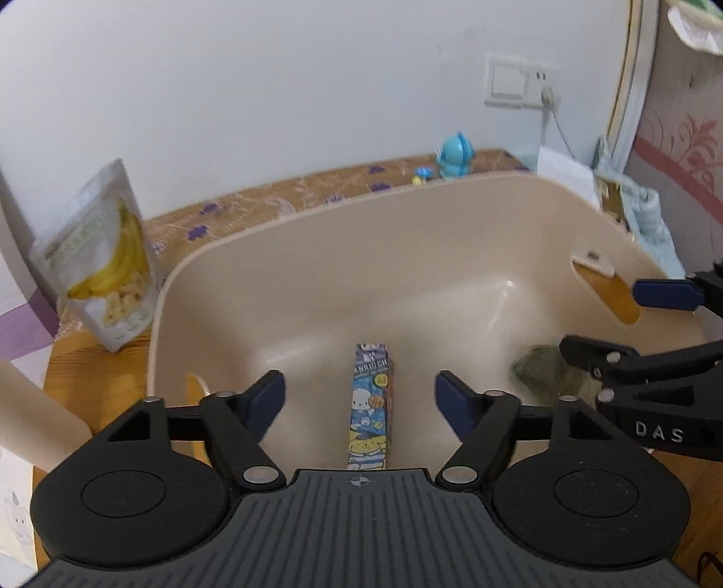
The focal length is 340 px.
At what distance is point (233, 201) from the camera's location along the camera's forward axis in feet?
1.44

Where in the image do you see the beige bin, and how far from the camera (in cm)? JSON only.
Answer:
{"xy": [316, 281], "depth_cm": 24.0}

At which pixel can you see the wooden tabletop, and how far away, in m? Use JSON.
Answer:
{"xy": [86, 362], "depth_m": 0.268}

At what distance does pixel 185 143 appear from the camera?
37.9 cm

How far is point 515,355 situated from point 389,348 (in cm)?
10.8

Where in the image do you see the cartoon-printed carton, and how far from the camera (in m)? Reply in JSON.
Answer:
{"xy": [371, 403], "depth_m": 0.216}

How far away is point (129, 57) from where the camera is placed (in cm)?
26.0

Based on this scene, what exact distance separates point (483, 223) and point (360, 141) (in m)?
0.28

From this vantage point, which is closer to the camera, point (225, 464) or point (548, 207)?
point (225, 464)

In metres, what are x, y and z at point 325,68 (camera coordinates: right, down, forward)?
(-0.046, -0.300, 0.368)

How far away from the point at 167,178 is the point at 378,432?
1.419ft

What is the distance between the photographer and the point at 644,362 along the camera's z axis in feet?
0.33

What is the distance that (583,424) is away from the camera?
7.6 cm

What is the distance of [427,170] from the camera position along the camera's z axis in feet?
1.40

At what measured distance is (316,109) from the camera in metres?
0.41

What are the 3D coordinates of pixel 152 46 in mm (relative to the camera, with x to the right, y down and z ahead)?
(-254, -305, 265)

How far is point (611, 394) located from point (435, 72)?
1.572 ft

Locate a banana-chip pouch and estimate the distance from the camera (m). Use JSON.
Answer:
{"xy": [102, 263], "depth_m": 0.233}

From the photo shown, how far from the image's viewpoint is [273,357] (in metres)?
0.27

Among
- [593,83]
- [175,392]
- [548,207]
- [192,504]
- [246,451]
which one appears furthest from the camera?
[593,83]
